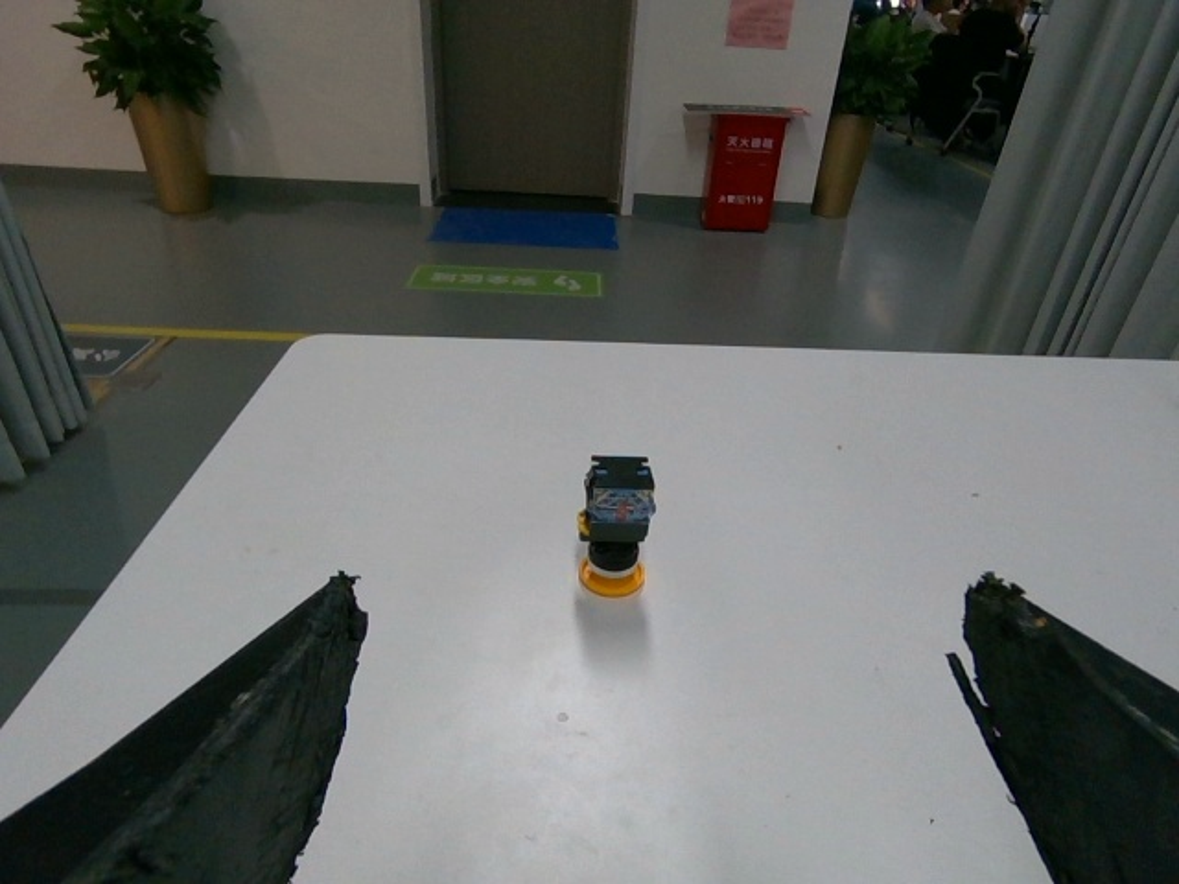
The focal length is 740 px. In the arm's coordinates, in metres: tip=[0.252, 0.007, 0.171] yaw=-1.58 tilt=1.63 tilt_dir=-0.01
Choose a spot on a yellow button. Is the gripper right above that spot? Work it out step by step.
Yellow button: pixel (618, 525)
Spot straight below the gripper: below the picture
Error right in the picture: about 0.011 m
Error up in the picture: about 0.249 m
Picture right, in the arm's axes = (cos(yaw), sin(yaw)) = (cos(-1.58), sin(-1.58)) = (-0.009, -1.000)
Picture up, in the arm's axes = (-sin(yaw), cos(yaw)) = (1.000, -0.009)
Move = error right * picture right + error up * picture up = 0.011 * (-0.009, -1.000) + 0.249 * (1.000, -0.009) = (0.249, -0.013) m
New position = tip + move = (0.252, 0.007) + (0.249, -0.013) = (0.501, -0.006) m
Distance to move = sqrt(0.249^2 + (-0.013)^2) = 0.249 m
Lined up (within 0.02 m)? 0.249 >= 0.02, so no
